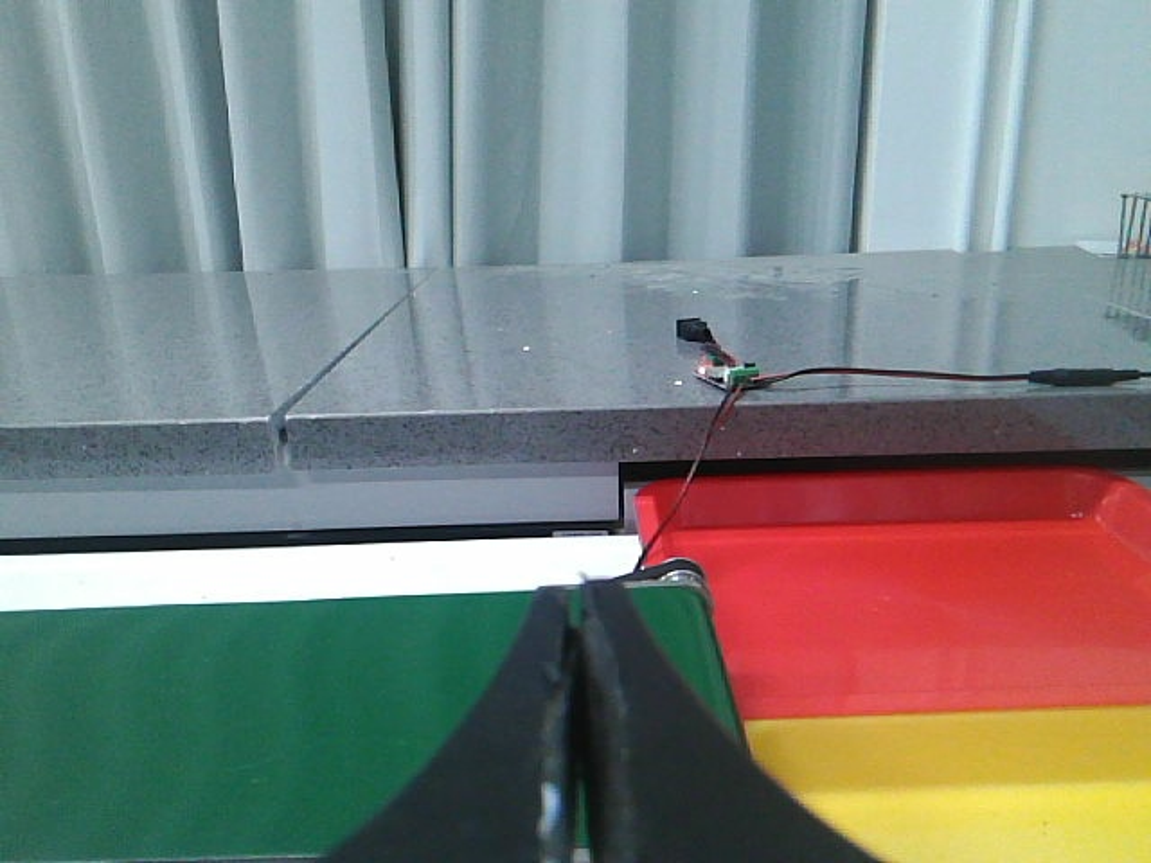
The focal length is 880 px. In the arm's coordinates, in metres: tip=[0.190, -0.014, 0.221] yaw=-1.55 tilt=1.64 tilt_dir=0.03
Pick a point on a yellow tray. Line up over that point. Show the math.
Yellow tray: at (972, 782)
Spot straight below the gripper: below the image
Gap right in the image: about 0.155 m
Gap up in the image: about 0.213 m
Image right, in the arm's axes = (cos(yaw), sin(yaw)) = (cos(-1.55), sin(-1.55)) = (0.021, -1.000)
Image up, in the arm's axes = (-sin(yaw), cos(yaw)) = (1.000, 0.021)
Move = gap right * image right + gap up * image up = 0.155 * (0.021, -1.000) + 0.213 * (1.000, 0.021) = (0.216, -0.151) m
Target = tip + move = (0.190, -0.014) + (0.216, -0.151) = (0.406, -0.165) m
Distance to move = sqrt(0.216^2 + (-0.151)^2) = 0.264 m
Lined up already (within 0.02 m)? 0.264 >= 0.02, so no
